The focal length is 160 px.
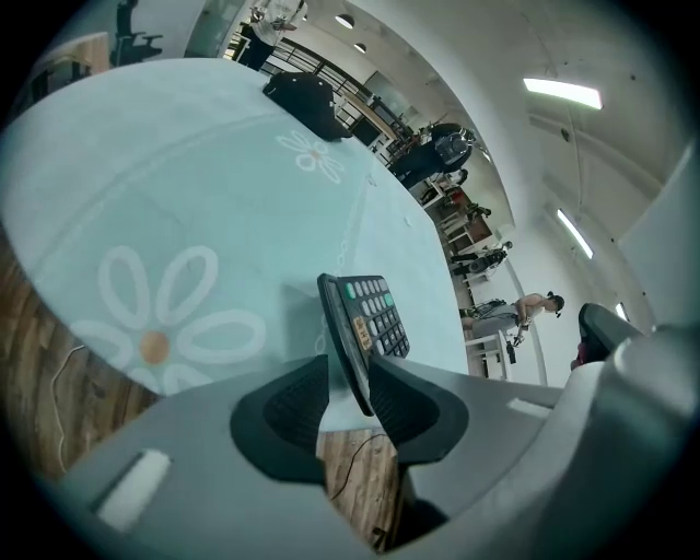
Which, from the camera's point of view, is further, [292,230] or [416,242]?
[416,242]

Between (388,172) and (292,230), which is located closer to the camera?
(292,230)

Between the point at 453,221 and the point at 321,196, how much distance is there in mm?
6032

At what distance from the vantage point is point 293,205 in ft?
0.65

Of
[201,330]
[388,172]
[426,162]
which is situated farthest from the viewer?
[426,162]

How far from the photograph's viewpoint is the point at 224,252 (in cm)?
12.2

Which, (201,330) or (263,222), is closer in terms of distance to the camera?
(201,330)

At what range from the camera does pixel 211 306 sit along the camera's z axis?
10.1 centimetres

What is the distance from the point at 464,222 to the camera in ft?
14.86

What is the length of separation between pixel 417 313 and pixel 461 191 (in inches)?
313.06

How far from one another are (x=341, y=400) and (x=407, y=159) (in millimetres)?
2667

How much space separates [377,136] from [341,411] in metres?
3.88

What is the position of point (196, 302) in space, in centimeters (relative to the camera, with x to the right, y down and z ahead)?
(-11.2, 1.9, 9.4)

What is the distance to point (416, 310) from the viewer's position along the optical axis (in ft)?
0.99

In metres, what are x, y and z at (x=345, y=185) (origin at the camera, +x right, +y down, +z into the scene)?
(-0.009, -0.186, 0.310)

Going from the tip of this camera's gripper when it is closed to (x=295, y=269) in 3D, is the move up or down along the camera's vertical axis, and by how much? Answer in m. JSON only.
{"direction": "up", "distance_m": 0.061}

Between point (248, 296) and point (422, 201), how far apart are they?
15.272 ft

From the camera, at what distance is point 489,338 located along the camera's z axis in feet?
5.38

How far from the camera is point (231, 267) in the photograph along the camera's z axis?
0.12 meters

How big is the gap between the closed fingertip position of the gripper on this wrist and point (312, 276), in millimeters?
97

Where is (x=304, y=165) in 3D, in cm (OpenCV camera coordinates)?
(-7.7, -19.2, 24.7)

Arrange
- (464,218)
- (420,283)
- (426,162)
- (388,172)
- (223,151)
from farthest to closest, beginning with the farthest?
(464,218), (426,162), (388,172), (420,283), (223,151)

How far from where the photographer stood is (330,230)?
0.741 feet

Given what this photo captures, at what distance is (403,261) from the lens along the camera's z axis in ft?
1.12

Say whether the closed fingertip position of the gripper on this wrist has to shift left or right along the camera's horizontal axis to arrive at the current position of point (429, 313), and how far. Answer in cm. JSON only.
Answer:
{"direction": "right", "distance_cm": 16.7}

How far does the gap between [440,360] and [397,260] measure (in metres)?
0.23

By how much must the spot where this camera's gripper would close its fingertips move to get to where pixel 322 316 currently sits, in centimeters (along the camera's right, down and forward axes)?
(-3.6, -1.3, 5.3)
